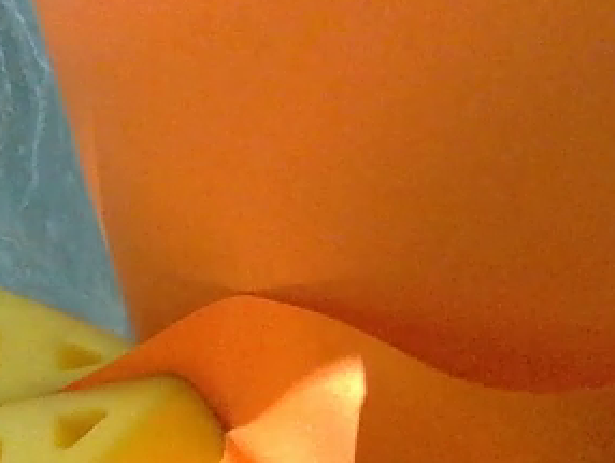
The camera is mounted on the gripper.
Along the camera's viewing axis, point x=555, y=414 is 6.6 cm out.
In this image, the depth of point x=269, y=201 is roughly 8.8 cm.
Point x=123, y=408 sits 10.0 cm from the camera.
